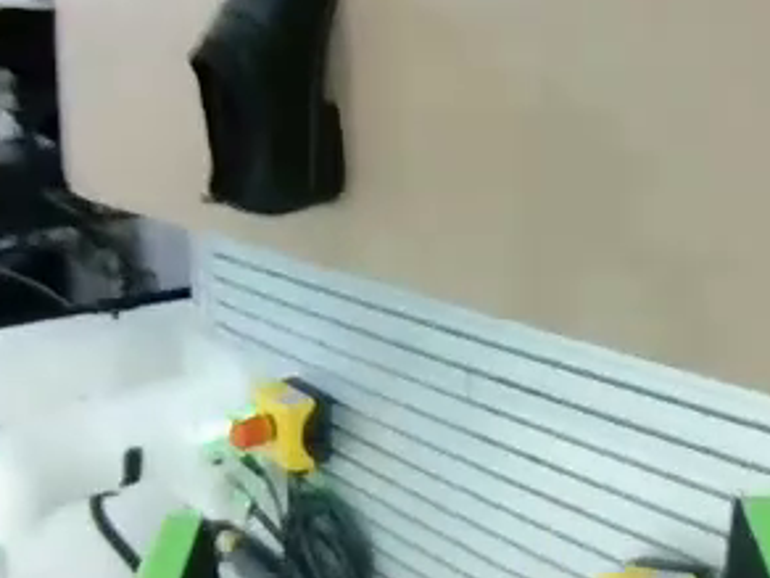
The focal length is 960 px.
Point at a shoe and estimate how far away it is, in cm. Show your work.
Position in the image: (259, 62)
Edges: (206, 34), (330, 31)
Apparent size = √((330 - 206)² + (34 - 31)²) = 124 px
Real size ≈ 9.1 cm
Depth = focal length · real size / apparent size = 960 · 9.1 / 124 = 70.5 cm
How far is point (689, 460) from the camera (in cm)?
67.7
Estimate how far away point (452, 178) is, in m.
0.622
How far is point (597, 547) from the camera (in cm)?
75.6
